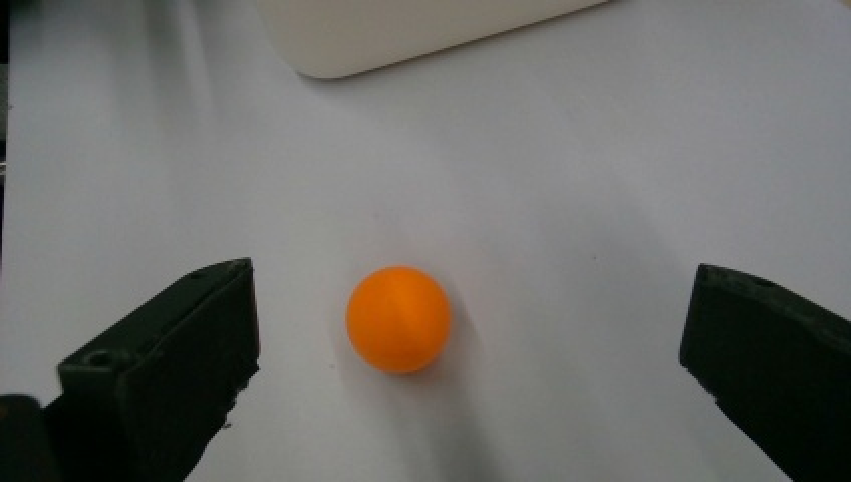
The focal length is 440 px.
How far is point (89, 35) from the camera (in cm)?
27.7
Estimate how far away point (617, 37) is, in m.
0.267
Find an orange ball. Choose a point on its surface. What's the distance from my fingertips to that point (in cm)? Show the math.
Where the fingertips would meet: pixel (459, 266), depth ≈ 11.2 cm
Orange ball: pixel (398, 316), depth ≈ 15.2 cm
Forward = object depth − fingertip depth = 15.2 − 11.2 = 4.0 cm
Right of the fingertips ≈ -1.8 cm
Down from the fingertips ≈ 2.0 cm
Straight-line distance = √(forward² + right² + down²) = √(4.0² + (-1.8)² + 2.0²) = 4.8 cm
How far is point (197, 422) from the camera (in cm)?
6.7
